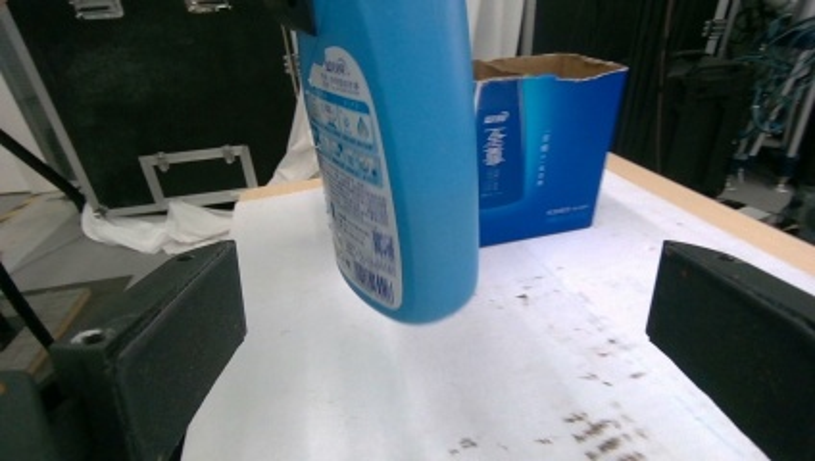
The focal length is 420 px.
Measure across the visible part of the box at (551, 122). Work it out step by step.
True size ≈ 18.8 cm
Opposite edges: (549, 54), (556, 231)
Apparent size = √((556 - 549)² + (231 - 54)²) = 177 px
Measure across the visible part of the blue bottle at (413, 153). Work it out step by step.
True size ≈ 5.9 cm
Opposite edges: (322, 164), (475, 147)
Apparent size = √((475 - 322)² + (164 - 147)²) = 154 px
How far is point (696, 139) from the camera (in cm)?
168.9
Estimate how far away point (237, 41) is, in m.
1.68
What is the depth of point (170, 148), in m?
1.86
